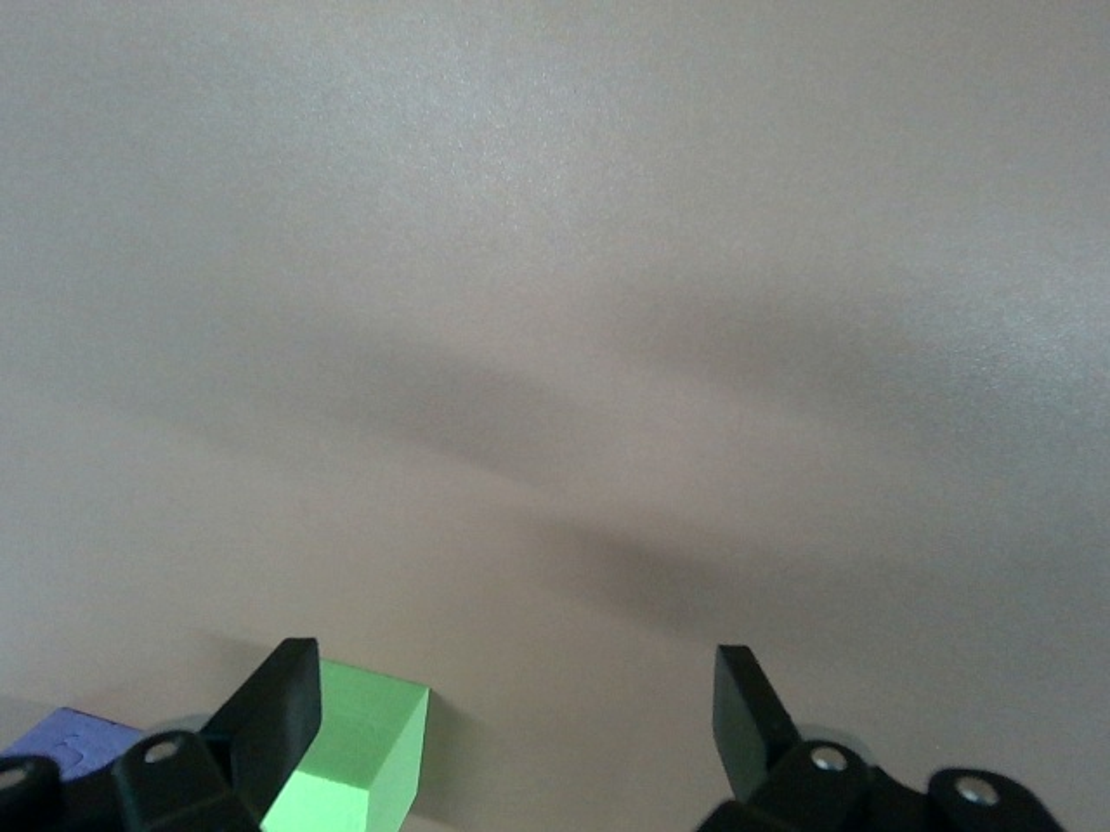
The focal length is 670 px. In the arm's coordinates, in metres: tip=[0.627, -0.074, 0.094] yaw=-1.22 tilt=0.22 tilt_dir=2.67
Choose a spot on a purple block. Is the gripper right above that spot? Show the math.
Purple block: at (70, 737)
Going straight down, the gripper lands at: (574, 524)
Error right in the image ≈ -0.246 m
Error up in the image ≈ -0.121 m
Image right, in the arm's axes = (cos(yaw), sin(yaw)) = (cos(-1.22), sin(-1.22)) = (0.344, -0.939)
Image up, in the arm's axes = (-sin(yaw), cos(yaw)) = (0.939, 0.344)
Move = error right × image right + error up × image up = -0.246 × (0.344, -0.939) + (-0.121) × (0.939, 0.344) = (-0.198, 0.189) m
Goal = tip + move = (0.627, -0.074) + (-0.198, 0.189) = (0.429, 0.115) m
Distance to move = √((-0.198)² + 0.189²) = 0.274 m
Lined up (within 0.02 m)? 0.274 ≥ 0.02, so no
